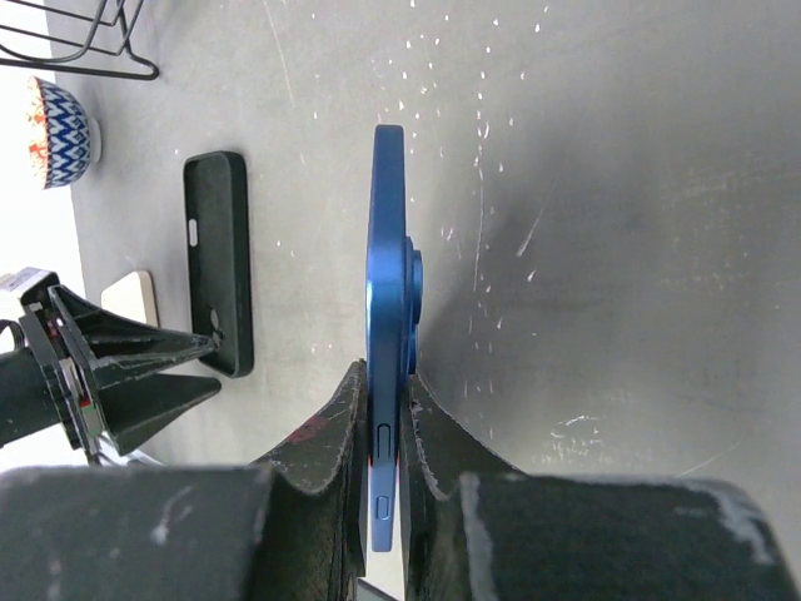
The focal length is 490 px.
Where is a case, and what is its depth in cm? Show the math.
Pixel: (219, 264)
Edges: (214, 152), (226, 375)
Span in the image = sqrt((226 - 214)^2 + (375 - 152)^2) = 223 px
True span: about 15.6 cm
Depth = focal length * true span / span in the image = 490 * 15.6 / 223 = 34.3 cm
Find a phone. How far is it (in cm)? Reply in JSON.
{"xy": [387, 251], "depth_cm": 9.9}
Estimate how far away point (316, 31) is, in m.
0.244
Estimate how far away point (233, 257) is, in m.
0.315
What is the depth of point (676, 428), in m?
0.142
